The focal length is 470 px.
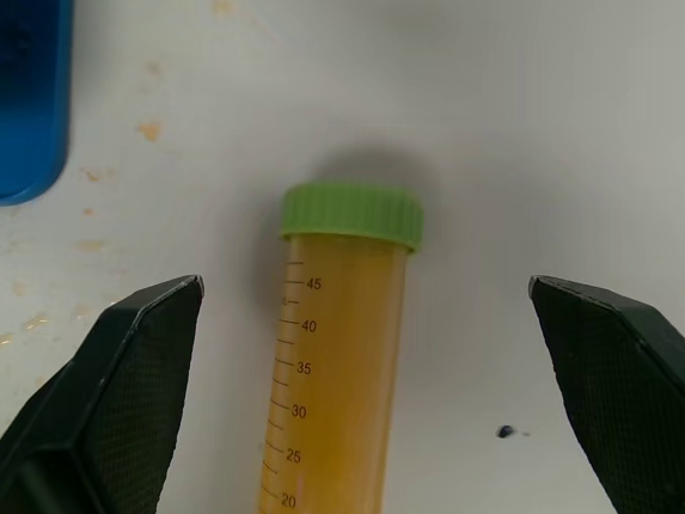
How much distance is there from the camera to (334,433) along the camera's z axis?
0.112 metres

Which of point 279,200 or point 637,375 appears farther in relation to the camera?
point 279,200

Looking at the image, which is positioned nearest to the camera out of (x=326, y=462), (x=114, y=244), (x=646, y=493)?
(x=646, y=493)

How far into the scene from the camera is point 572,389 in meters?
0.086

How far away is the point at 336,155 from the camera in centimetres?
13.8

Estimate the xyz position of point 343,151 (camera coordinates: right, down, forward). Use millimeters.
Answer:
(0, -31, 138)

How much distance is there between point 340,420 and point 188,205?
0.073 m

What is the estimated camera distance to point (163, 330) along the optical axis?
7.6 cm

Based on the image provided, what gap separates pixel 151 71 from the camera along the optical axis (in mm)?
139

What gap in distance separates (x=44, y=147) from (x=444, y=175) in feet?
0.376

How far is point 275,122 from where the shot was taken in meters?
0.139

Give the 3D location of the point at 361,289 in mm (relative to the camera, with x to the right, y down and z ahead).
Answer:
(5, 8, 115)

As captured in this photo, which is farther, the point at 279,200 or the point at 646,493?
the point at 279,200

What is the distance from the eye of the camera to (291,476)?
11.3 centimetres

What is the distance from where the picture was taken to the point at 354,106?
14.0 cm

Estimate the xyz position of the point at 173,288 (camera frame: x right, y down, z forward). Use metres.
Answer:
(-0.030, 0.006, 0.083)

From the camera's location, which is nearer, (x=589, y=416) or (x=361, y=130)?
(x=589, y=416)

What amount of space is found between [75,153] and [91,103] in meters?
0.016

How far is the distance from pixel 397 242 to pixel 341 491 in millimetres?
61

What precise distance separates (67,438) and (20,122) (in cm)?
11.4

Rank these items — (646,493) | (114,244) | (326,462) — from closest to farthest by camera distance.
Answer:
(646,493) < (326,462) < (114,244)

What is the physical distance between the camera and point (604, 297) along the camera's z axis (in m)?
0.081

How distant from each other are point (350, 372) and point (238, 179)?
0.064 metres
